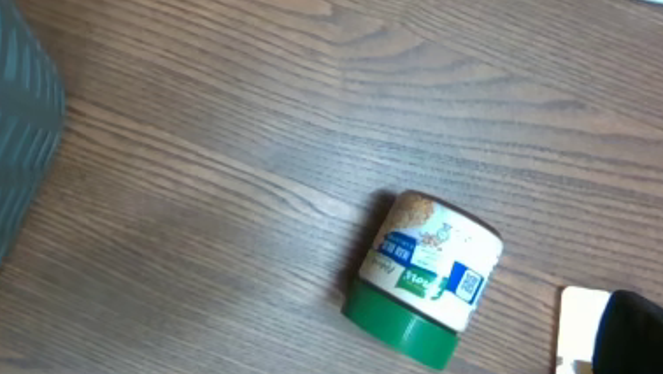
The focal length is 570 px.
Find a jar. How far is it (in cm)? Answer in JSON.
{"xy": [416, 292], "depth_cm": 30.6}
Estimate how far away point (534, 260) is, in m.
0.377
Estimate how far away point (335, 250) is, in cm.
37.1
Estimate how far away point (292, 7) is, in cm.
38.8
